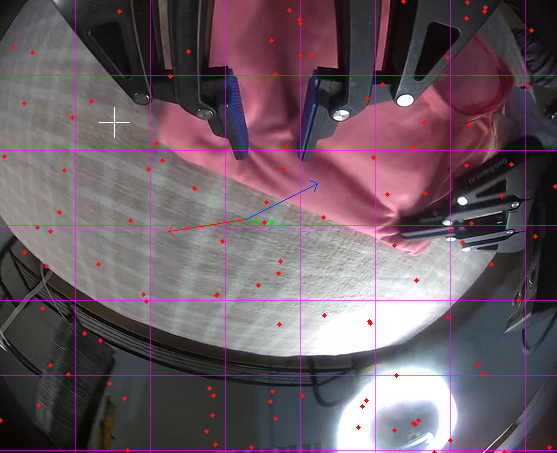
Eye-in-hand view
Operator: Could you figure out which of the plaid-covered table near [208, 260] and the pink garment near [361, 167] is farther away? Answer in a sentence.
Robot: The plaid-covered table is farther.
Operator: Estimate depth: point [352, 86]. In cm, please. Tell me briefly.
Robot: Approximately 6.4 cm.
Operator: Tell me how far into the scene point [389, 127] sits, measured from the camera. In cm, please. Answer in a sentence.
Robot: The camera is 13.2 cm from point [389, 127].
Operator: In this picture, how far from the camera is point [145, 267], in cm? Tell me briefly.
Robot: Roughly 19.9 cm.
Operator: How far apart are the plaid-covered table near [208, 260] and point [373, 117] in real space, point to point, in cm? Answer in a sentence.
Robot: I get 18.8 cm.
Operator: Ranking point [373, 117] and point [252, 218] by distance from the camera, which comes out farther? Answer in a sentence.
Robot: I think point [252, 218].
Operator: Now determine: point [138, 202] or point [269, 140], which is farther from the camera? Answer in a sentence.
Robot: It would be point [138, 202].
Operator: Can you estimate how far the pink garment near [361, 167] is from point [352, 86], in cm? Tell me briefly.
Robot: ~9.3 cm
